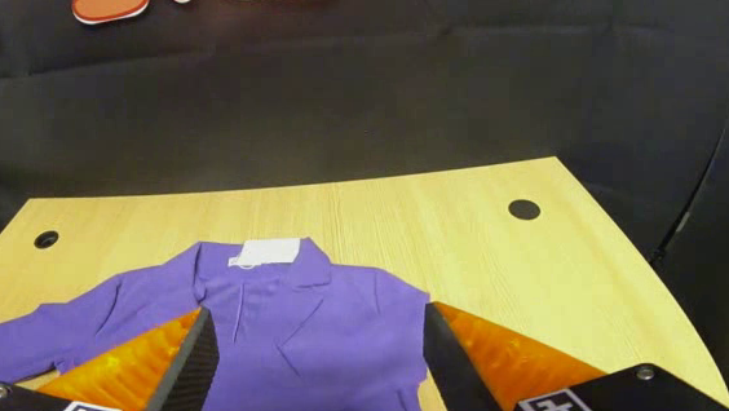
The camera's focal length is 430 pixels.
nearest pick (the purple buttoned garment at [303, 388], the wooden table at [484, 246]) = the purple buttoned garment
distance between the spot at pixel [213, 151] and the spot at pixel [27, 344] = 0.454 m
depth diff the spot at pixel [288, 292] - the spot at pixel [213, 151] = -0.114 m
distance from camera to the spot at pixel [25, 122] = 0.516 m
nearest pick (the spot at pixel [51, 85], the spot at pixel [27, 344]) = the spot at pixel [27, 344]
